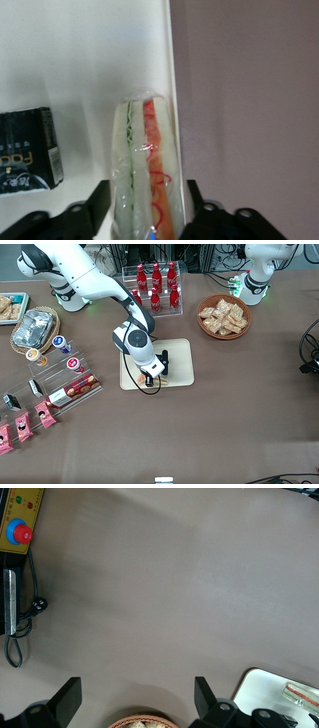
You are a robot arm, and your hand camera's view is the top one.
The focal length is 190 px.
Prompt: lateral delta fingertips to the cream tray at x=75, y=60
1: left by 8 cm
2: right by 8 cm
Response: 1

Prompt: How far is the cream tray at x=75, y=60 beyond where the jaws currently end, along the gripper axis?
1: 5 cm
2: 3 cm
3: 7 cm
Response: 1

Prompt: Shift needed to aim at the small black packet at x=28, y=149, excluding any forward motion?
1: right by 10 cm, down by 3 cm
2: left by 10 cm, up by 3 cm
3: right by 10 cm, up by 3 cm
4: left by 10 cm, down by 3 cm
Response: 2

